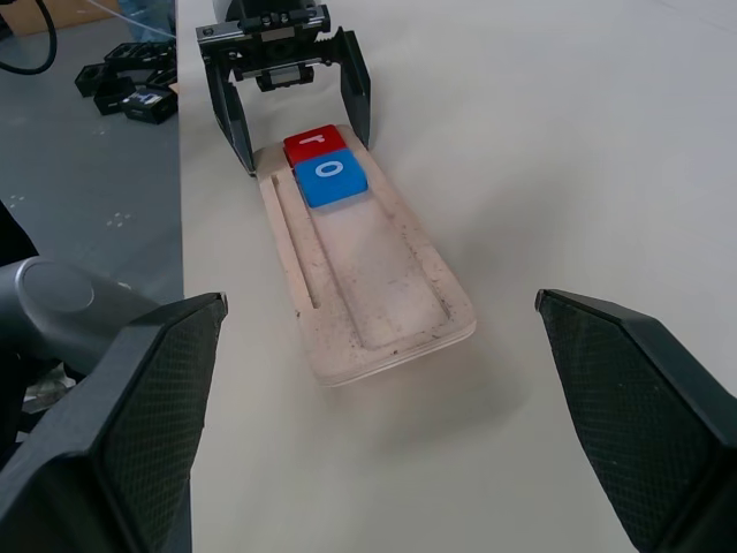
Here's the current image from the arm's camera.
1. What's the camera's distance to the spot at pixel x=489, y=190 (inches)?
That's 9.1 inches.
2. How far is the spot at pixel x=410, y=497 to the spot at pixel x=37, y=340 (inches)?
They're about 13.8 inches apart.
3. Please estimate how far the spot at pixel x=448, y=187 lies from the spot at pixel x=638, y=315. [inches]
I'd say 6.7 inches.
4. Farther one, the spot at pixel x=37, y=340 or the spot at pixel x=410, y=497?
The spot at pixel x=37, y=340 is the more distant one.
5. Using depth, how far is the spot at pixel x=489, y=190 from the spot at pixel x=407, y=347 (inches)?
About 4.3 inches.
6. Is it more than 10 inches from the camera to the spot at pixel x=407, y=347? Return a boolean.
false
